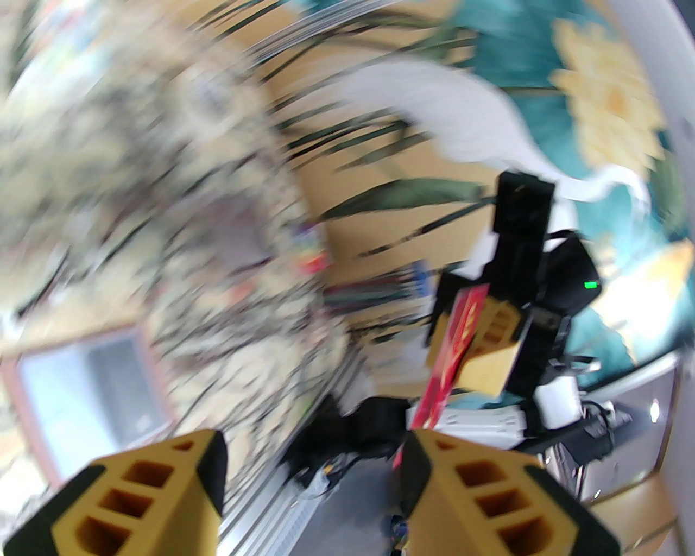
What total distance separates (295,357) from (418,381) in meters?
0.39

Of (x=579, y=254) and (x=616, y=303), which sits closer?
(x=579, y=254)

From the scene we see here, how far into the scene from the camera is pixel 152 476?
69 millimetres

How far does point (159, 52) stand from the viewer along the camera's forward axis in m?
0.43

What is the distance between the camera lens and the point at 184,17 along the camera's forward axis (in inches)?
20.08

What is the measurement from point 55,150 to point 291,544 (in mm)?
542

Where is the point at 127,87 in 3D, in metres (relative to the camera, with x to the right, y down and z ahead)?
(-0.231, -0.221, 0.358)

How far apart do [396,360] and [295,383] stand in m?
0.35

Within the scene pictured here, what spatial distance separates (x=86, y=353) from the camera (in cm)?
23.9

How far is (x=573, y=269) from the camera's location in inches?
9.64

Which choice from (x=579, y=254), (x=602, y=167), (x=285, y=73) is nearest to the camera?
(x=579, y=254)

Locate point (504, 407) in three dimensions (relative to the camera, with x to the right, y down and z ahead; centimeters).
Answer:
(27.8, 20.5, 44.5)

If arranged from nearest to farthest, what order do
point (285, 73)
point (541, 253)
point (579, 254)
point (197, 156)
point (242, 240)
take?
1. point (541, 253)
2. point (579, 254)
3. point (242, 240)
4. point (197, 156)
5. point (285, 73)

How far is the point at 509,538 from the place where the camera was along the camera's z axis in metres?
0.05

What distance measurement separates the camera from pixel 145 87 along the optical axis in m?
0.39

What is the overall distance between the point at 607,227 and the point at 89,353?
2.948ft

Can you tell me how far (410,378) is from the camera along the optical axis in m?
0.80

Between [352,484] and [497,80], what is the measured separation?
862 millimetres

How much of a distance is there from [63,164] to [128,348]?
0.595ft

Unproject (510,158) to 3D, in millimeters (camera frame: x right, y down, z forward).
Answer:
(402, -224, 637)

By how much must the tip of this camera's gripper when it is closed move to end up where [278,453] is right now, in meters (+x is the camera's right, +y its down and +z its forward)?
(-0.043, 0.202, 0.344)

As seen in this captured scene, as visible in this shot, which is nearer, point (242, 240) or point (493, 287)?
point (493, 287)

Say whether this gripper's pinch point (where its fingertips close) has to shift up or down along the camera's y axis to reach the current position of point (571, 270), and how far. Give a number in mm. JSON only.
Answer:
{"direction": "up", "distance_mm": 43}

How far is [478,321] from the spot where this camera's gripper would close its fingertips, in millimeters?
138

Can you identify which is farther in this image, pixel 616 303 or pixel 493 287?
pixel 616 303

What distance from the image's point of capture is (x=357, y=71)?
705 millimetres

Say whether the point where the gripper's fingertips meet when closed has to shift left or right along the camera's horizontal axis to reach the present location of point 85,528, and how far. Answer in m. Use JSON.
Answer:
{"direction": "left", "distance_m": 0.037}
